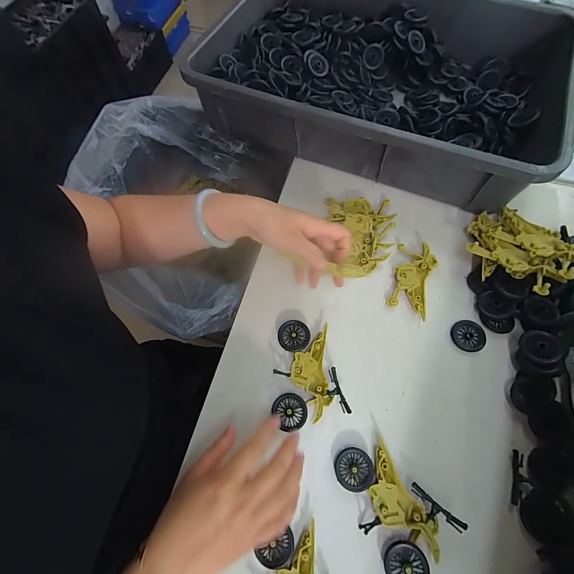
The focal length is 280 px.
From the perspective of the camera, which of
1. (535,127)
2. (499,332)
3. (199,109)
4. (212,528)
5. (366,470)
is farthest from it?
(199,109)

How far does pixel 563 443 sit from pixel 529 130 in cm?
39.7

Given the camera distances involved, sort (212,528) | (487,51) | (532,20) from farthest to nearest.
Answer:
(487,51), (532,20), (212,528)

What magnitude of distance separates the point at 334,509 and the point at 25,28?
6.092 ft

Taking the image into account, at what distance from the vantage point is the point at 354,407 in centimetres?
31.8

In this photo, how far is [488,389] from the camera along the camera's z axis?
315 millimetres

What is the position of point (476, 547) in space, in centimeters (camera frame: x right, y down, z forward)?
(17.6, 24.2, 26.1)

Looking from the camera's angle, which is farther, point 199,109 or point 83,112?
point 83,112

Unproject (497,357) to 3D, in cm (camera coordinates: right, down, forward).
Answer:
(24.5, 8.2, 32.8)

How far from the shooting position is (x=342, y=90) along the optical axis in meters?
0.451

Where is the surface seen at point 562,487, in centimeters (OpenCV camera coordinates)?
(26.6, 19.4, 27.2)

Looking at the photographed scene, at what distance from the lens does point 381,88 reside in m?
0.496

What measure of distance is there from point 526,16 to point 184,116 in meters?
0.639

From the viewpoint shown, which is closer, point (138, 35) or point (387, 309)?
point (387, 309)

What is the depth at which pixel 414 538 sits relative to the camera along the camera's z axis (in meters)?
0.264

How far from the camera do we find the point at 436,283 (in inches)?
14.55

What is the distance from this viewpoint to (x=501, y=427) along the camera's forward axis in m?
0.300

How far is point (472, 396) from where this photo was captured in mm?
314

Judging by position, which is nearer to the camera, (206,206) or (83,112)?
(206,206)

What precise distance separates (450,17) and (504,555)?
0.732 meters

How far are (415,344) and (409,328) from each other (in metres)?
0.020

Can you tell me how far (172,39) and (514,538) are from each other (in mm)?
2543

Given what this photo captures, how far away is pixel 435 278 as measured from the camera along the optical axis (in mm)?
372
